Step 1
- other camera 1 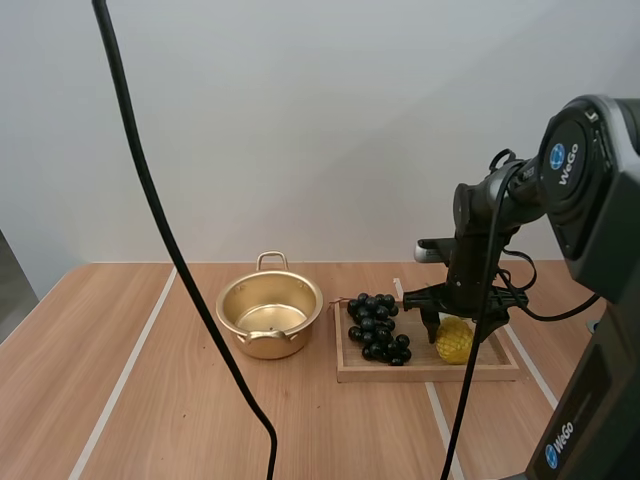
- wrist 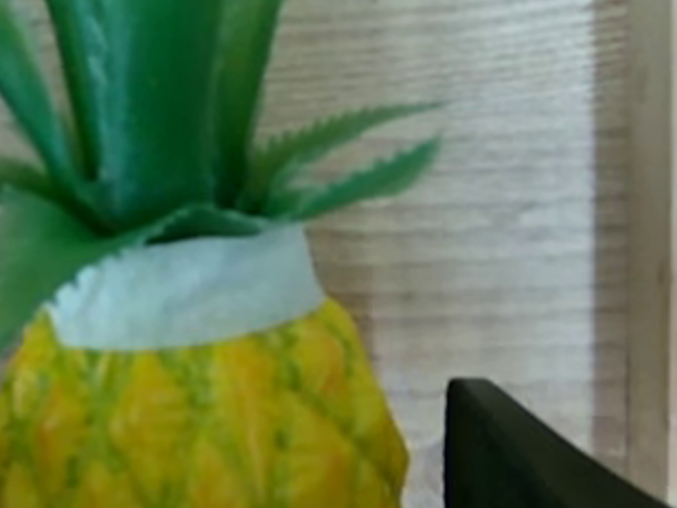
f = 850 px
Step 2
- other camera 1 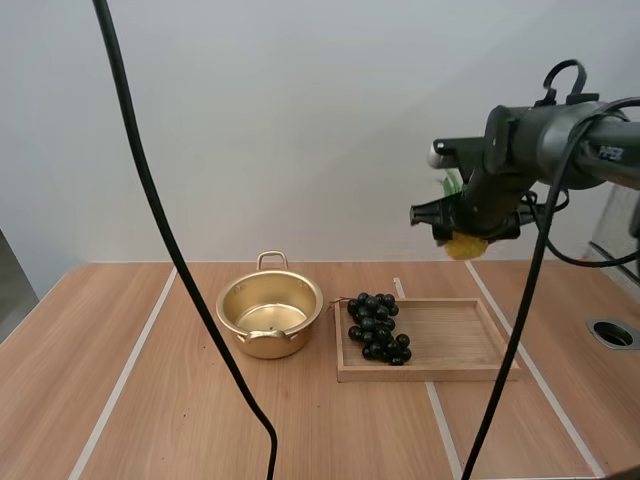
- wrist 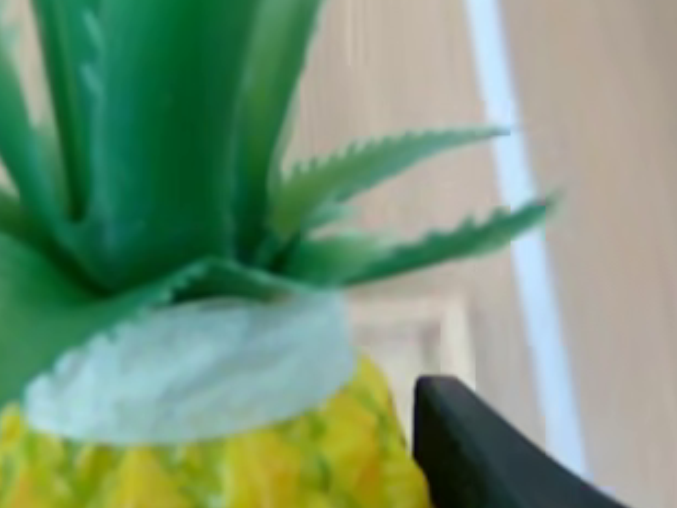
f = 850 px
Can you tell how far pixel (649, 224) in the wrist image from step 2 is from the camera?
About 13.2 inches
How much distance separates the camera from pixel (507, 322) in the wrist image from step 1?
About 6.1 inches
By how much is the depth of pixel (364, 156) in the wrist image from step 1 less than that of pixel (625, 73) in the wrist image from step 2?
8.3 inches
